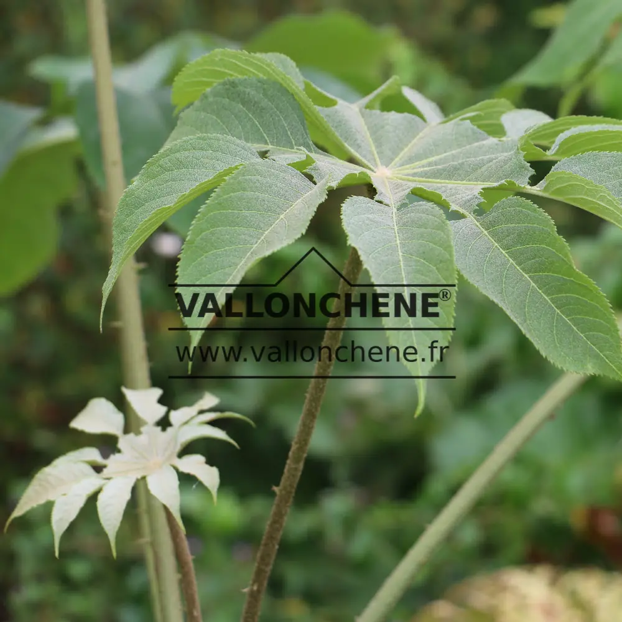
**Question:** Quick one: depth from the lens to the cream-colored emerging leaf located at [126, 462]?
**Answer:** 77 cm

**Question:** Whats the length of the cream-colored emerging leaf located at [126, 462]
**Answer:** 17 cm

